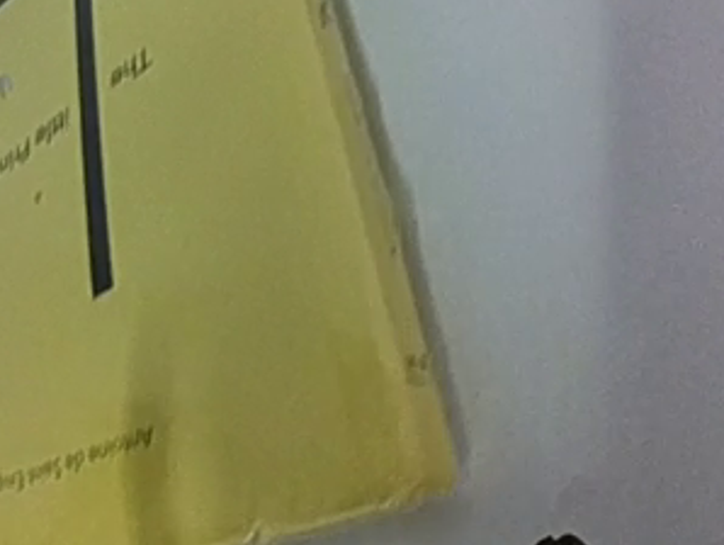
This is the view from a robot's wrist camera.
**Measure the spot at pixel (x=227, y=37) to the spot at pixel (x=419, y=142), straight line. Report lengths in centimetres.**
4.4 centimetres

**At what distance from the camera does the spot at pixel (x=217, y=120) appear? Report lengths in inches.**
6.0 inches

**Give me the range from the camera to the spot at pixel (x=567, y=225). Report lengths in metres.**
0.125 metres

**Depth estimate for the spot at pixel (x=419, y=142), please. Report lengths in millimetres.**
143 millimetres

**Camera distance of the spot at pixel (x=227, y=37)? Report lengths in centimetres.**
15.6 centimetres

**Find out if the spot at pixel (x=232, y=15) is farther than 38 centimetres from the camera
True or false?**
false

